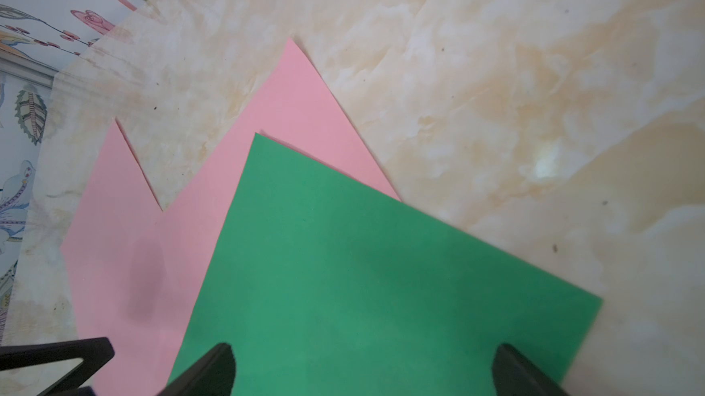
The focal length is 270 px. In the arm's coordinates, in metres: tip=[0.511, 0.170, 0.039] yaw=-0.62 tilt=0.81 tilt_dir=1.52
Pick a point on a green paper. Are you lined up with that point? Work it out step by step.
Green paper: at (365, 307)
Spot straight below the gripper: (392, 346)
Gap right in the image ≈ -0.013 m
Gap up in the image ≈ 0.014 m
Image right, in the arm's axes = (cos(yaw), sin(yaw)) = (cos(-0.62), sin(-0.62)) = (0.814, -0.581)
Image up, in the arm's axes = (-sin(yaw), cos(yaw)) = (0.581, 0.814)
Move = gap right × image right + gap up × image up = -0.013 × (0.814, -0.581) + 0.014 × (0.581, 0.814) = (-0.002, 0.019) m
New position = tip + move = (0.511, 0.170) + (-0.002, 0.019) = (0.509, 0.189) m
Distance to move = √((-0.002)² + 0.019²) = 0.019 m
Lined up (within 0.02 m)? 0.019 < 0.02, so yes
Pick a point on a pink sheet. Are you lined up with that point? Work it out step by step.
Pink sheet: at (140, 293)
Spot straight below the gripper: (392, 346)
Gap right in the image ≈ -0.238 m
Gap up in the image ≈ 0.007 m
Image right, in the arm's axes = (cos(yaw), sin(yaw)) = (cos(-0.62), sin(-0.62)) = (0.814, -0.581)
Image up, in the arm's axes = (-sin(yaw), cos(yaw)) = (0.581, 0.814)
Move = gap right × image right + gap up × image up = -0.238 × (0.814, -0.581) + 0.007 × (0.581, 0.814) = (-0.190, 0.144) m
New position = tip + move = (0.511, 0.170) + (-0.190, 0.144) = (0.321, 0.314) m
Distance to move = √((-0.190)² + 0.144²) = 0.238 m
Lined up (within 0.02 m)? 0.238 ≥ 0.02, so no
